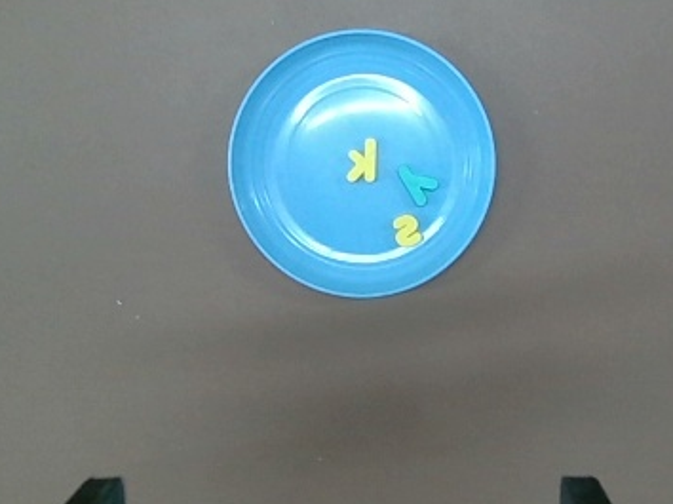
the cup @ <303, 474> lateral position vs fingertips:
not in view
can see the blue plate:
yes
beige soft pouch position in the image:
not in view
